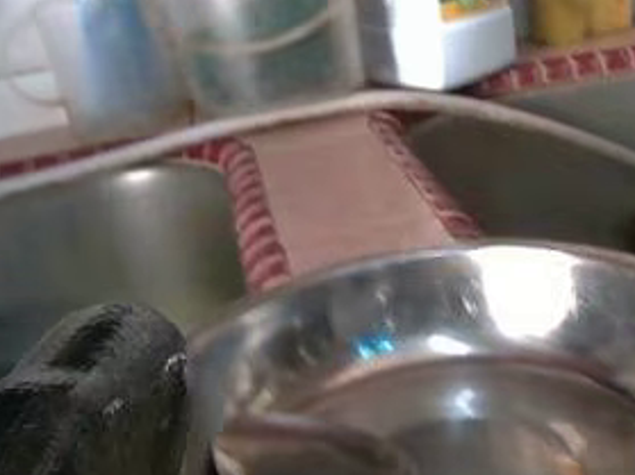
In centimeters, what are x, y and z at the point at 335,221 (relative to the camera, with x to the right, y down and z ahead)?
(0.8, -0.6, 38.1)

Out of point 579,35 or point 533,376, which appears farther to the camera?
point 579,35

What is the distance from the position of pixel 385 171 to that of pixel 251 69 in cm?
11.1

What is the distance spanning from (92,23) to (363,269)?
0.320 metres

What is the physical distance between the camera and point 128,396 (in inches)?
3.35

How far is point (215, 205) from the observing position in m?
0.510

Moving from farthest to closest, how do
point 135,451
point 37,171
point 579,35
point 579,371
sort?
point 579,35
point 37,171
point 579,371
point 135,451

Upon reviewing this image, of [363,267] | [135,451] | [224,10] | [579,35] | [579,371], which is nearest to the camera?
[135,451]

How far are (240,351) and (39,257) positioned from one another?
32.7cm

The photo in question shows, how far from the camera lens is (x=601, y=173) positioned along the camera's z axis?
56.2 cm

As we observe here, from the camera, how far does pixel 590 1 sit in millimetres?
594

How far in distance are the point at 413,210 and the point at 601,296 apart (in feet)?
0.480

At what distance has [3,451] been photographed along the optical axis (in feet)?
0.233

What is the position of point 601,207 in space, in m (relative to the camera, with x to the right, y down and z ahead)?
(0.181, -0.019, 0.570)

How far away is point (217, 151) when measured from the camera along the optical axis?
51.6 centimetres

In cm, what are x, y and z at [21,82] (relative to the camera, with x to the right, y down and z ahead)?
(-18.4, -9.6, 60.0)

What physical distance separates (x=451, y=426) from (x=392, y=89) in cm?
34.2

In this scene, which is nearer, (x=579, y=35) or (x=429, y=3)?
(x=429, y=3)

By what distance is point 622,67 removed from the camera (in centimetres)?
56.1

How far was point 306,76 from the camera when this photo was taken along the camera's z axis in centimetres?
50.4

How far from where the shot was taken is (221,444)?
234 mm

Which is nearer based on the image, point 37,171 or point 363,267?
point 363,267

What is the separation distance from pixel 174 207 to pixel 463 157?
170mm
